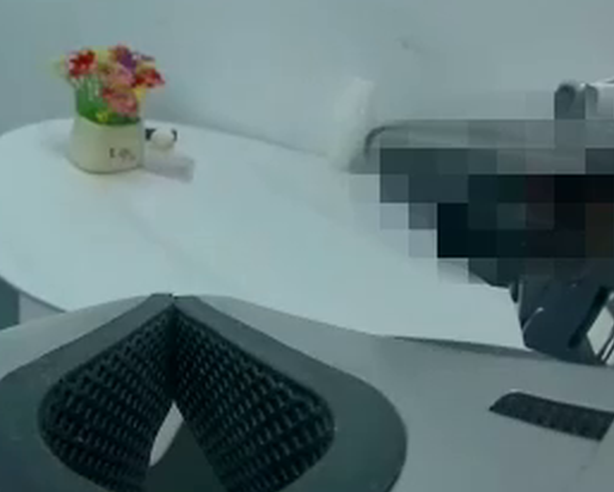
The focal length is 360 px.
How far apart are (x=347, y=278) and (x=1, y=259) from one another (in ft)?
1.408

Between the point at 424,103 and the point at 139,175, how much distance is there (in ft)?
2.251

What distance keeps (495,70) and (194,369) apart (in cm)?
100.3

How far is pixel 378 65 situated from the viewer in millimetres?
795

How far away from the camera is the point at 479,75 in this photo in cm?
84.7

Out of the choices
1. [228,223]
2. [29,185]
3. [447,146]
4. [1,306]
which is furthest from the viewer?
[1,306]

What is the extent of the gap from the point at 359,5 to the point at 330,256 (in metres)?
0.557

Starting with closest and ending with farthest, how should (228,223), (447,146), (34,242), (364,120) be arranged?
(447,146)
(34,242)
(228,223)
(364,120)

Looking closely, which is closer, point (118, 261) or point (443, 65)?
point (118, 261)

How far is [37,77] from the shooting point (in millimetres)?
664

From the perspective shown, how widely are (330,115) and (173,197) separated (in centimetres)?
47.8

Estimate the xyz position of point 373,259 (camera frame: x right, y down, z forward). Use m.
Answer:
(0.102, 0.021, 0.601)

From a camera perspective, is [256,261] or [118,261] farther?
[256,261]

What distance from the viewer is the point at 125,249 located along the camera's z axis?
392 millimetres

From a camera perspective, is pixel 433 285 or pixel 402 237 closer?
pixel 433 285

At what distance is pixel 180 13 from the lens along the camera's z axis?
65.0 cm

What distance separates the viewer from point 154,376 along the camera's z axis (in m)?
0.100

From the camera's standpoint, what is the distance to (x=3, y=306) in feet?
3.112

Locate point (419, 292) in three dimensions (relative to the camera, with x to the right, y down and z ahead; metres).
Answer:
(0.162, 0.070, 0.572)

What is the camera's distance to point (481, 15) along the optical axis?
0.767 metres

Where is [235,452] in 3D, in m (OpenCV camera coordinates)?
(-0.015, 0.055, 0.096)

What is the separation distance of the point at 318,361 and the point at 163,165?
562 mm

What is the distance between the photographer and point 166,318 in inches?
4.23
